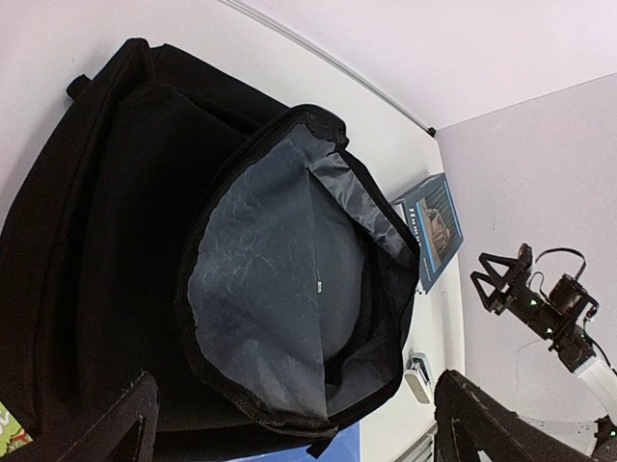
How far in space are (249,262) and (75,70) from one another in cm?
23.8

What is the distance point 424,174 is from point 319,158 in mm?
479

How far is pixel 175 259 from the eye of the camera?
0.694ft

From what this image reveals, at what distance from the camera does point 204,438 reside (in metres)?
0.180

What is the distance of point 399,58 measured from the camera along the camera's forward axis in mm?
587

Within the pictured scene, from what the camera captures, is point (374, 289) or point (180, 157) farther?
point (374, 289)

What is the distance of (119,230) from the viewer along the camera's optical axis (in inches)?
7.21

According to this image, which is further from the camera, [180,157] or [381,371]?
[381,371]

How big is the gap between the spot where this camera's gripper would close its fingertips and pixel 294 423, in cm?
9.9

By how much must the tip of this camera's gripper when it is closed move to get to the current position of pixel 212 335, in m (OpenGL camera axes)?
(-0.044, -0.004, -0.062)

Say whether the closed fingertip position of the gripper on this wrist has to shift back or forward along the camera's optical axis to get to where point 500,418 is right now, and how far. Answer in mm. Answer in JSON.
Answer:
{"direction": "back", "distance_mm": 33}

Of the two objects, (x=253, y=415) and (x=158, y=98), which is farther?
(x=158, y=98)

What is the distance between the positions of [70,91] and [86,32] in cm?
7.8

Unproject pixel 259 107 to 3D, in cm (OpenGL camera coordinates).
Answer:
(-3.9, 11.3, -30.1)

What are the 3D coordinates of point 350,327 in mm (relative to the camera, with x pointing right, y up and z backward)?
(62, -127, -391)

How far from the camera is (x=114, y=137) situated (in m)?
0.187

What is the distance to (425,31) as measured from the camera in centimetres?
50.4

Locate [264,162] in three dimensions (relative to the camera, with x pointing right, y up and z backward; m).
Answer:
(-0.027, 0.047, -0.241)

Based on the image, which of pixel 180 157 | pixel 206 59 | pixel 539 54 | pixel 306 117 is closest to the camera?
pixel 306 117

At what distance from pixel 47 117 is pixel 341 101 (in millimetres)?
445

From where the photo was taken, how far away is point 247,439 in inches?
7.76

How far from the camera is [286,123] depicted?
182mm

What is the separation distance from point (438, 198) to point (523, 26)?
0.411m

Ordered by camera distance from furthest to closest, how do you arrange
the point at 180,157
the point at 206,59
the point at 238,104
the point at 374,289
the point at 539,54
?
the point at 539,54 > the point at 374,289 > the point at 206,59 > the point at 238,104 > the point at 180,157

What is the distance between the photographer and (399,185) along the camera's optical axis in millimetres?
618

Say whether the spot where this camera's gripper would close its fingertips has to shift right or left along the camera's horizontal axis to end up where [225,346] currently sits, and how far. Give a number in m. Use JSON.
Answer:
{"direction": "left", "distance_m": 0.039}

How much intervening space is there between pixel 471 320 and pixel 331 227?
2.012 feet
